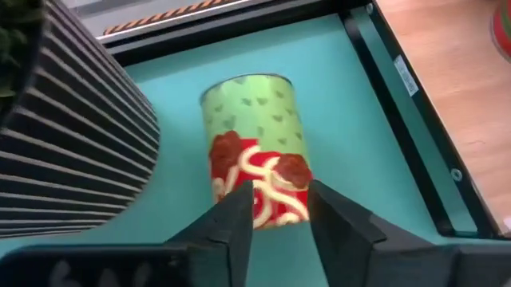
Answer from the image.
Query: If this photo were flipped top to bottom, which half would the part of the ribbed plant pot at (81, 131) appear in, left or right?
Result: Left.
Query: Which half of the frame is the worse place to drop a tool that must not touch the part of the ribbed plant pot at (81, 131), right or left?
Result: Left.
